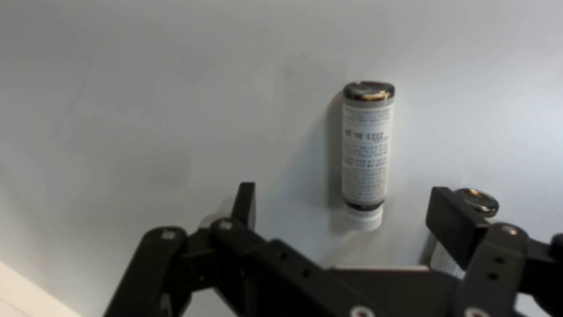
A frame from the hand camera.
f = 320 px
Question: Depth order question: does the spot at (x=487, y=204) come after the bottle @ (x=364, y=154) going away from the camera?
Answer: yes

